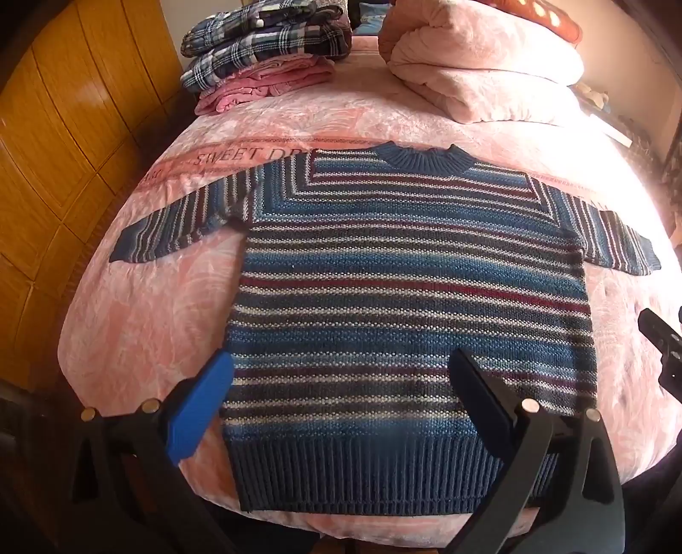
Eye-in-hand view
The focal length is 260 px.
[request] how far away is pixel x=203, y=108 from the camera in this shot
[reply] Approximately 70.9 cm
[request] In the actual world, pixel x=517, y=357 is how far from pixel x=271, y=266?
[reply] Approximately 33.0 cm
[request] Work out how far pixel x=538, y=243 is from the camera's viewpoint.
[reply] Approximately 31.9 cm
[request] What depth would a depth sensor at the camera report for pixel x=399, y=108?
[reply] Approximately 55.0 cm
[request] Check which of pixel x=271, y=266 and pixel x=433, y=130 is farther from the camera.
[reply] Pixel x=433, y=130
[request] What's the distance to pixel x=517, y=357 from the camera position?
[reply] Approximately 24.9 cm
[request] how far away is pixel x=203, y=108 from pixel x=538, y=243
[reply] Approximately 107.2 cm
